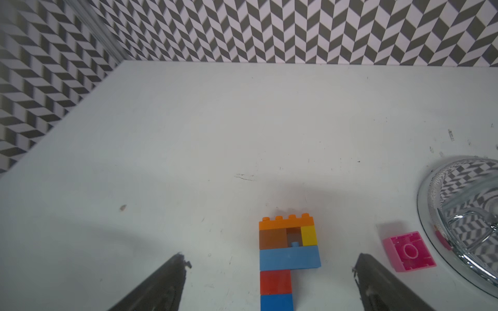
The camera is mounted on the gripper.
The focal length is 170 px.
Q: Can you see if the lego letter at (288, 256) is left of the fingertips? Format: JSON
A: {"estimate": false}
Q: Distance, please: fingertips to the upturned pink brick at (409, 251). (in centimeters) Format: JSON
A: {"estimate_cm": 17.6}
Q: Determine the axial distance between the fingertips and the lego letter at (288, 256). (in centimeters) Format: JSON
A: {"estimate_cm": 5.8}
